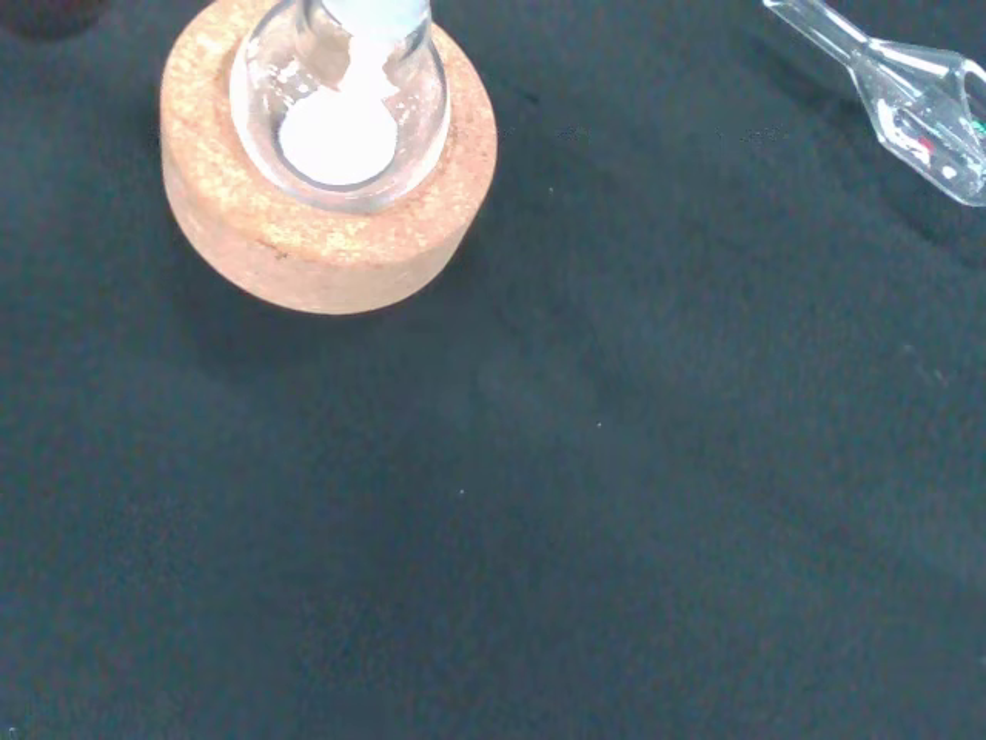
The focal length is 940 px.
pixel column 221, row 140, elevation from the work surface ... 31 millimeters
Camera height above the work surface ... 220 millimeters
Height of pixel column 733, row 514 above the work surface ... 0 millimeters
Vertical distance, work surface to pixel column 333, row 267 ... 26 millimeters
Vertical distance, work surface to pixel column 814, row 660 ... 0 millimeters
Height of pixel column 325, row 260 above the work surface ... 28 millimeters
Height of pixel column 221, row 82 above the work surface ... 32 millimeters
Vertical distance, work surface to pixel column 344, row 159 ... 36 millimeters
